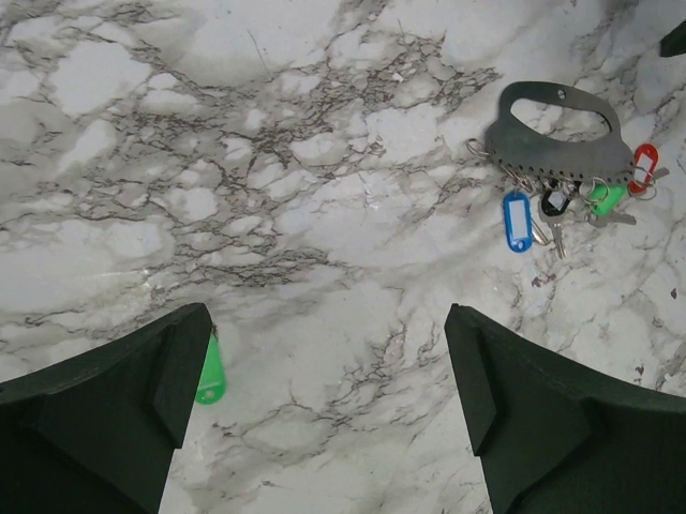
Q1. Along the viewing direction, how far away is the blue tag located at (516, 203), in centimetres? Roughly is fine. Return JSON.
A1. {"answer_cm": 34}

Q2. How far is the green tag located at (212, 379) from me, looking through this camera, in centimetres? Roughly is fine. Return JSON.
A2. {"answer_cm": 27}

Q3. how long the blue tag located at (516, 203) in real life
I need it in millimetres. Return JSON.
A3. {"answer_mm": 49}

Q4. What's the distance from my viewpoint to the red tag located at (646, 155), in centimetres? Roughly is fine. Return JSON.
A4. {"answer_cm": 38}

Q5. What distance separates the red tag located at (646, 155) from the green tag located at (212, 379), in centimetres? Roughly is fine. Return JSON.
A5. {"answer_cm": 41}

